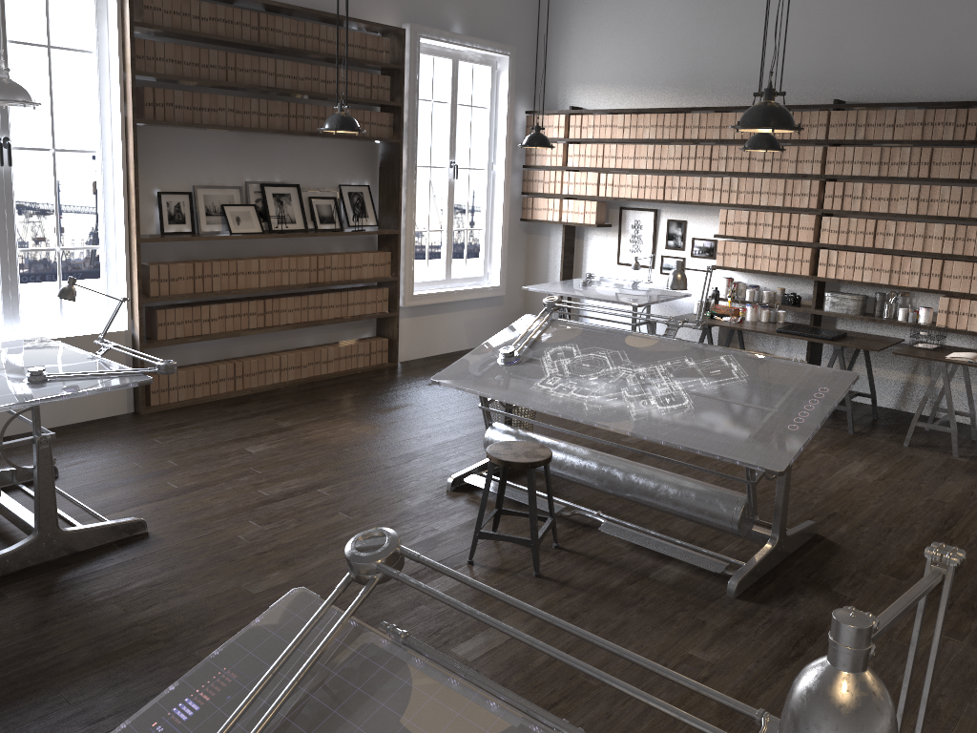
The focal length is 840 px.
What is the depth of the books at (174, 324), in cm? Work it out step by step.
Edges: (174, 307), (175, 337)
Physical size ≈ 22.5 cm
Size in pixels = √((175 − 174)² + (337 − 307)²) = 30 px
Depth = focal length × physical size / size in pixels = 840 × 22.5 / 30 = 630.0 cm
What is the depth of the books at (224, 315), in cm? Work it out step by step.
Edges: (223, 302), (223, 332)
Physical size ≈ 23.2 cm
Size in pixels = 332 − 302 = 30 px
Depth = focal length × physical size / size in pixels = 840 × 23.2 / 30 = 649.6 cm
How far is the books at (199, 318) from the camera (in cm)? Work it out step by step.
Edges: (198, 304), (199, 335)
Physical size ≈ 23.3 cm
Size in pixels = √((199 − 198)² + (335 − 304)²) = 31 px
Depth = focal length × physical size / size in pixels = 840 × 23.3 / 31 = 631.4 cm
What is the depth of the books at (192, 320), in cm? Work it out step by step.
Edges: (193, 305), (194, 336)
Physical size ≈ 23.2 cm
Size in pixels = √((194 − 193)² + (336 − 305)²) = 31 px
Depth = focal length × physical size / size in pixels = 840 × 23.2 / 31 = 628.6 cm
